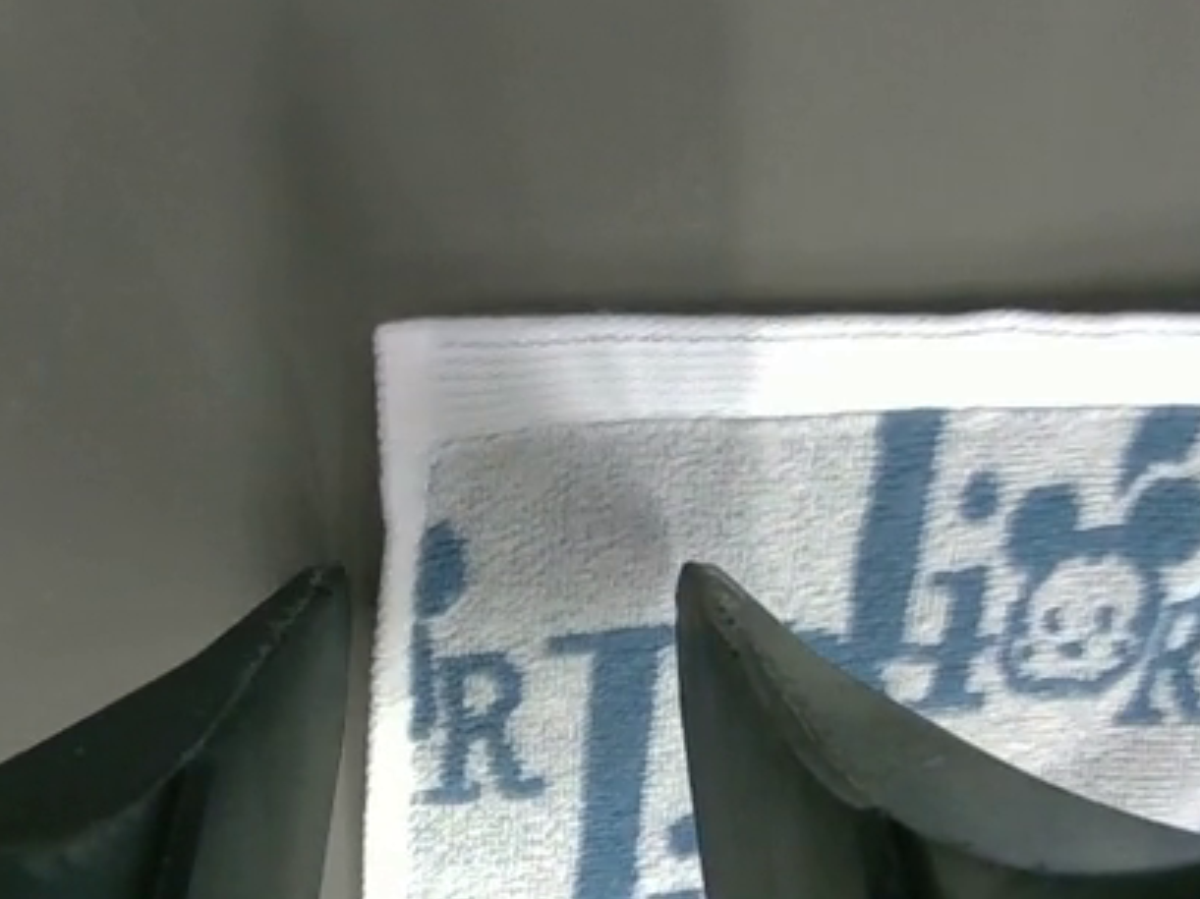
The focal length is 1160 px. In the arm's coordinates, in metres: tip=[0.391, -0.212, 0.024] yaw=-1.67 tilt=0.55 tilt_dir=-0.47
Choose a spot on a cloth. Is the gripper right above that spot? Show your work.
Cloth: pixel (1124, 546)
Going straight down, the gripper lands at: (500, 577)
Gap right in the image ≈ 0.094 m
Gap up in the image ≈ -0.005 m, after correcting for the viewing angle (in raw pixels, the point is above the landing spot)
Image right, in the arm's axes = (cos(yaw), sin(yaw)) = (cos(-1.67), sin(-1.67)) = (-0.099, -0.995)
Image up, in the arm's axes = (-sin(yaw), cos(yaw)) = (0.995, -0.099)
Move = gap right * image right + gap up * image up = 0.094 * (-0.099, -0.995) + (-0.005) * (0.995, -0.099) = (-0.014, -0.093) m
New position = tip + move = (0.391, -0.212) + (-0.014, -0.093) = (0.377, -0.305) m
Length of the move = sqrt((-0.014)^2 + (-0.093)^2) = 0.094 m
Lined up (within 0.02 m)? 0.094 >= 0.02, so no
